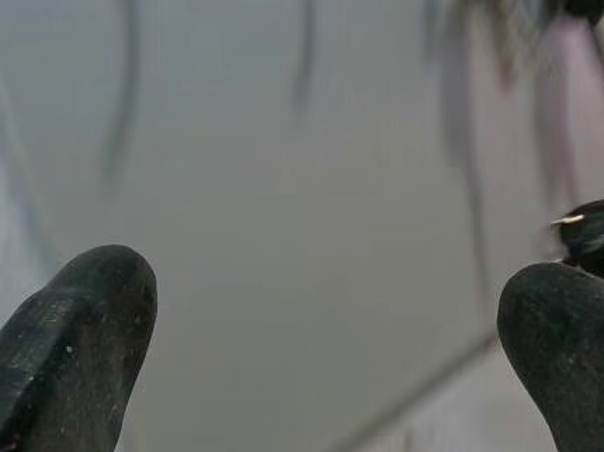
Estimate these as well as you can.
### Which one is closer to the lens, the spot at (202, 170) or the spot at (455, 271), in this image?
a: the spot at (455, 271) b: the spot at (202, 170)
b

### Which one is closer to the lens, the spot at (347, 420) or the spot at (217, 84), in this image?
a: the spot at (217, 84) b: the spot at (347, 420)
a

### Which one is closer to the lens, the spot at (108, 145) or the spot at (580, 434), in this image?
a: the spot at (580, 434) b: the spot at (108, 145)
a

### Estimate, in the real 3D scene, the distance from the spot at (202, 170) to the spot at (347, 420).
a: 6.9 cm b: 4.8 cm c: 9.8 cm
c

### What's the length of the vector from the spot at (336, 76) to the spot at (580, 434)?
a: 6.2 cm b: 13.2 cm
b

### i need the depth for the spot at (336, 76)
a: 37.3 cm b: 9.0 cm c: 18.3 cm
c

